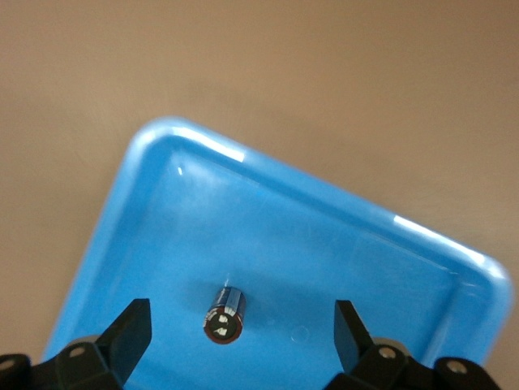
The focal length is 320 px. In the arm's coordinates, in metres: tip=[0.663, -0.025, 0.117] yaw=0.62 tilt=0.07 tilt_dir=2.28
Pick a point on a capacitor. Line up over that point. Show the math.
Capacitor: pixel (225, 314)
Where the gripper would land: (251, 268)
Error right in the image ≈ -0.018 m
Error up in the image ≈ -0.022 m
Image right, in the arm's axes = (cos(yaw), sin(yaw)) = (cos(0.62), sin(0.62)) = (0.814, 0.581)
Image up, in the arm's axes = (-sin(yaw), cos(yaw)) = (-0.581, 0.814)
Move = error right × image right + error up × image up = -0.018 × (0.814, 0.581) + (-0.022) × (-0.581, 0.814) = (-0.002, -0.028) m
Goal = tip + move = (0.663, -0.025) + (-0.002, -0.028) = (0.661, -0.053) m
Length of the move = √((-0.002)² + (-0.028)²) = 0.028 m
Already lined up (within 0.02 m)? 0.028 ≥ 0.02, so no
